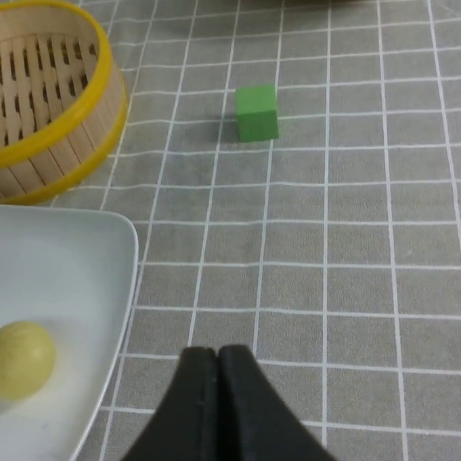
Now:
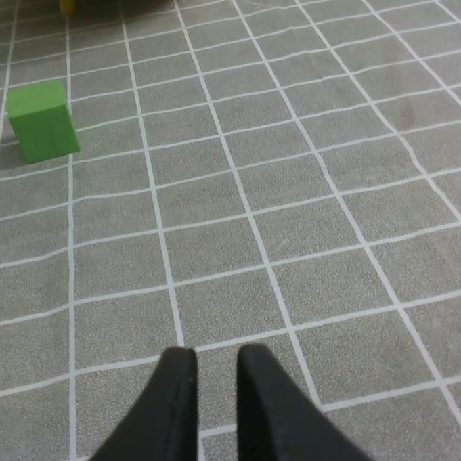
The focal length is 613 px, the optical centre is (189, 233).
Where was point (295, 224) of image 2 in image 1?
[420, 239]
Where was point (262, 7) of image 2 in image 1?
[452, 14]
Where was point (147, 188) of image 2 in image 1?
[322, 184]
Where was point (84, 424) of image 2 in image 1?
[261, 341]
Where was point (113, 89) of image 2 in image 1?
[310, 82]
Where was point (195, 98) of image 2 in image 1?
[374, 106]
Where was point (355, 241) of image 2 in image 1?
[458, 263]
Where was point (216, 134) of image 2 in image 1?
[382, 145]
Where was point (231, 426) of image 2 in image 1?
[345, 365]
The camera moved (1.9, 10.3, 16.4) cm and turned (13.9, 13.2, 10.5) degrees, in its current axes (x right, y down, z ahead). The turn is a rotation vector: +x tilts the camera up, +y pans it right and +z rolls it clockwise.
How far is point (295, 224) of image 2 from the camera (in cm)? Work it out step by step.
Match in image 1: (420, 239)
Lens distortion: small
With the camera's turn undone = (420, 239) rotated by (-13.9, -13.2, -10.5) degrees = (284, 357)
Parallax in y = 357 − 224 = 133 px
Pixels from centre = 357 − 233 = 124 px
Depth = (focal length × move down − pixels from centre × move ahead) ÷ parallax = (613 × 10.3 − 124 × 16.4) ÷ 133 = (6313.9 − 2033.6) ÷ 133 = 4280.3 ÷ 133 = 32.2 cm
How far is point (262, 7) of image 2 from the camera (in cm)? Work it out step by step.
Match in image 1: (452, 14)
Lens distortion: small
With the camera's turn undone = (452, 14) rotated by (-13.9, -13.2, -10.5) degrees = (262, 152)
Parallax in y = 152 − 7 = 145 px
Pixels from centre = 152 − 233 = -81 px
Depth = (focal length × move down − pixels from centre × move ahead) ÷ parallax = (613 × 10.3 − (-81) × 16.4) ÷ 145 = (6313.9 − (-1328.4)) ÷ 145 = 7642.3 ÷ 145 = 52.7 cm
